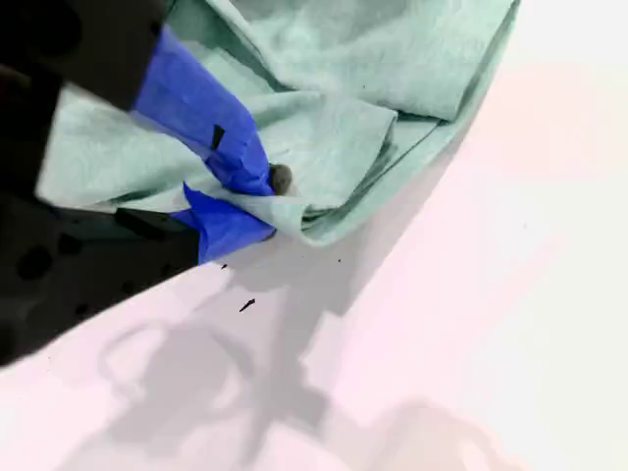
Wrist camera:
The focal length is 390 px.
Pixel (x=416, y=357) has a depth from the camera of 0.124m.
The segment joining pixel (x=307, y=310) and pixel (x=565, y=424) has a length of 0.084m.
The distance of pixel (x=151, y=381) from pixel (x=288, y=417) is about 0.058m.
